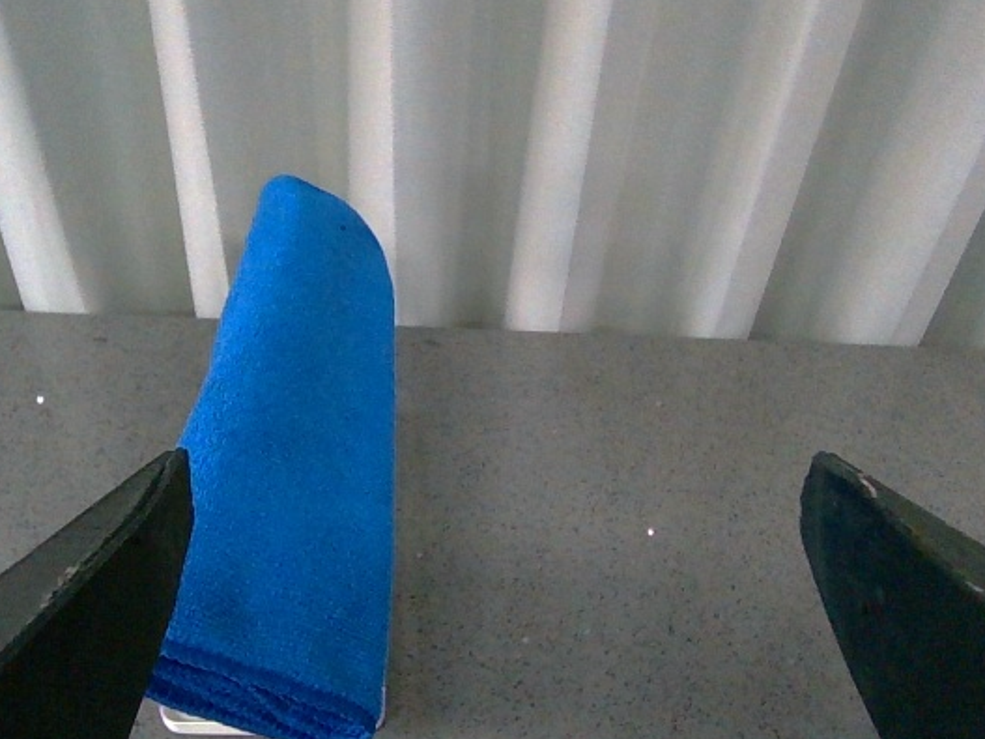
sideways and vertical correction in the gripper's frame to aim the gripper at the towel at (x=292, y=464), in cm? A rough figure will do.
The sideways and vertical offset from the gripper's axis to the towel at (x=292, y=464) is 6 centimeters to the left and 13 centimeters down.
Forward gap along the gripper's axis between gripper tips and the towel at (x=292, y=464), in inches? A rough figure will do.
About 6 inches along the axis.
